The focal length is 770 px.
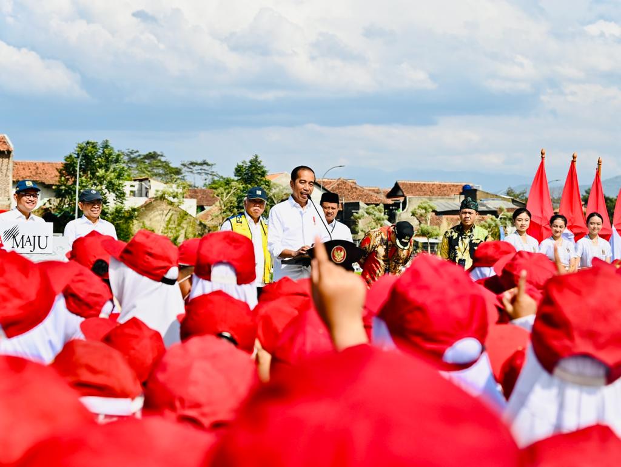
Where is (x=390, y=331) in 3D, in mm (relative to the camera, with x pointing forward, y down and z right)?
(2859, 364, 299)

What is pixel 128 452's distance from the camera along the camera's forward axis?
1.27m

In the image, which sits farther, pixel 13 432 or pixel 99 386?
pixel 99 386

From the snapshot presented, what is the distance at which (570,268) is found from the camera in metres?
8.86

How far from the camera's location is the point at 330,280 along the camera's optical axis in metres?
1.74

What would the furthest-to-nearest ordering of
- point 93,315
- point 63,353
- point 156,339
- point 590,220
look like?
point 590,220 > point 93,315 > point 156,339 > point 63,353

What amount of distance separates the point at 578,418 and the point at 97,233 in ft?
16.6

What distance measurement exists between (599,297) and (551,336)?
212 mm

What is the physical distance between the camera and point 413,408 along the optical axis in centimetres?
101

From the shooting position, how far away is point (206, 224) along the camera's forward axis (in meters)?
47.2

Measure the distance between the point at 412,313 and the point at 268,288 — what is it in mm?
2737

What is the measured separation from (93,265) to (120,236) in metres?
41.2

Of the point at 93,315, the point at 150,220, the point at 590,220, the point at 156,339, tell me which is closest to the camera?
the point at 156,339

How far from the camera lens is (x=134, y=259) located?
17.6ft

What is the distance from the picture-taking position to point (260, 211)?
766 centimetres

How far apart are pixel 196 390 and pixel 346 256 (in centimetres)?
403

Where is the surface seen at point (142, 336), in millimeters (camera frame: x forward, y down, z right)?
(3605, 485, -791)

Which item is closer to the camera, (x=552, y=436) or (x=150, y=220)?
(x=552, y=436)

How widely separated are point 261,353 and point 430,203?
5538 cm

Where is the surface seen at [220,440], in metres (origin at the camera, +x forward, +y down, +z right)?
(1.08, 0.29, -0.13)

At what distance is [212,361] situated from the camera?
8.02ft

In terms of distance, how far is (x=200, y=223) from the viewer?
44844 mm
